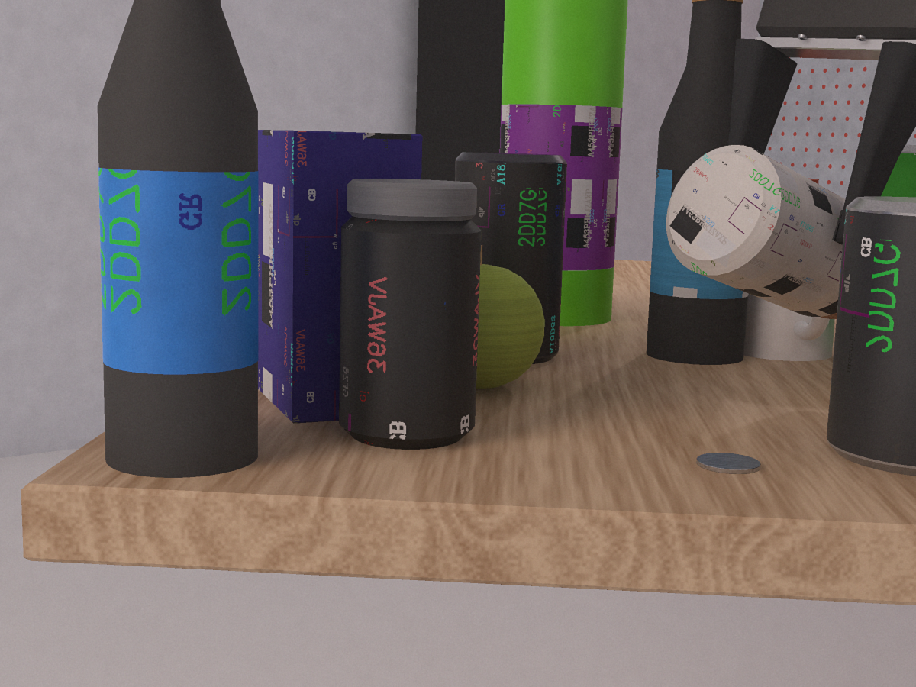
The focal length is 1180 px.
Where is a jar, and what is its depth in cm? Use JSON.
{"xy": [759, 230], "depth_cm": 54.4}
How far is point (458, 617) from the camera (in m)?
2.093
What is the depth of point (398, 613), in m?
2.105
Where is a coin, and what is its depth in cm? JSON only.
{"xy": [728, 463], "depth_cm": 48.1}
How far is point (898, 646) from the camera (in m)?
2.025
